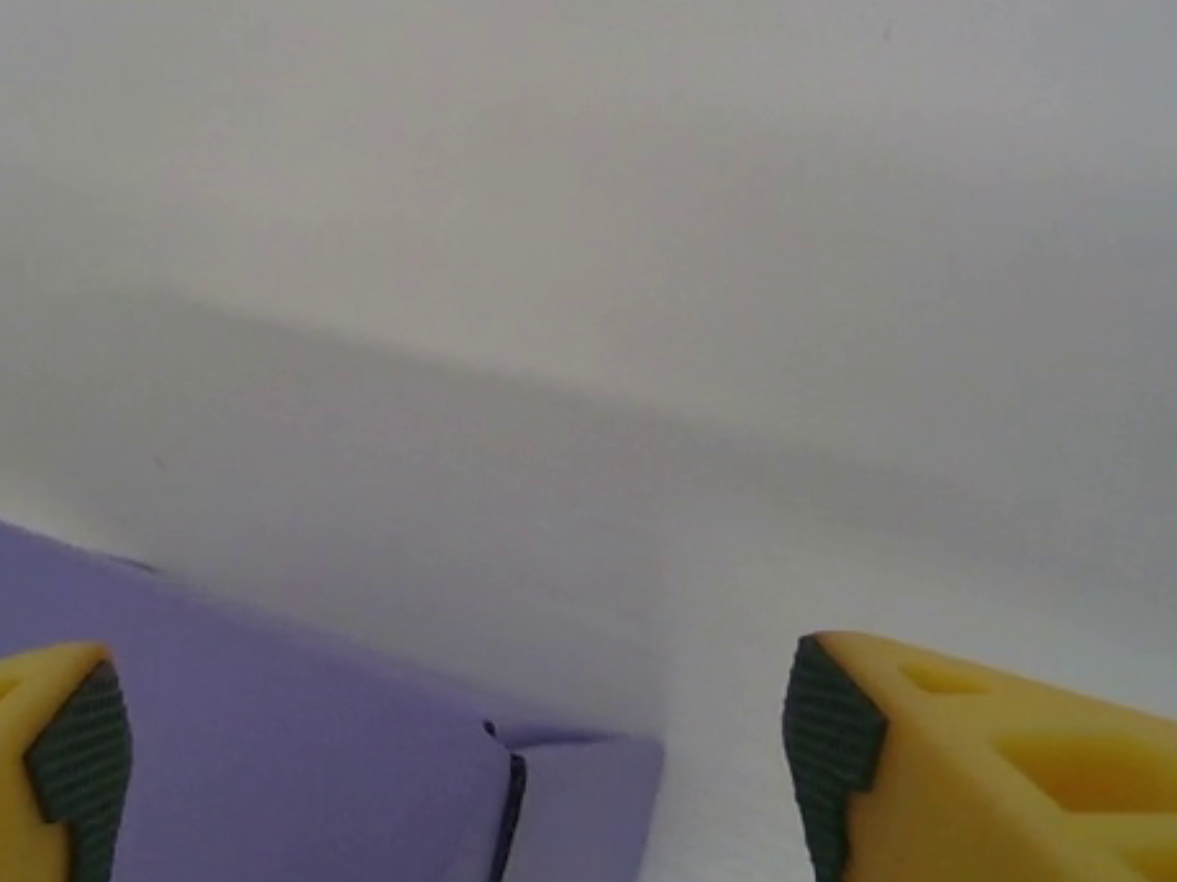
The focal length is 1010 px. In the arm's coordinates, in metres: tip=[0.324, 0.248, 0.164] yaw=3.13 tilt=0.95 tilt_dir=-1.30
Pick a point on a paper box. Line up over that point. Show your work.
Paper box: pixel (280, 773)
Where the gripper would land: (700, 737)
Offset right in the picture ≈ -0.043 m
Offset up in the picture ≈ -0.007 m
Picture right, in the arm's axes = (cos(yaw), sin(yaw)) = (cos(3.13), sin(3.13)) = (-1.000, 0.012)
Picture up, in the arm's axes = (-sin(yaw), cos(yaw)) = (-0.012, -1.000)
Move = offset right × picture right + offset up × picture up = -0.043 × (-1.000, 0.012) + (-0.007) × (-0.012, -1.000) = (0.043, 0.006) m
New position = tip + move = (0.324, 0.248) + (0.043, 0.006) = (0.367, 0.254) m
Length of the move = √(0.043² + 0.006²) = 0.043 m
Lined up to begin with (within 0.02 m)? 0.043 ≥ 0.02, so no
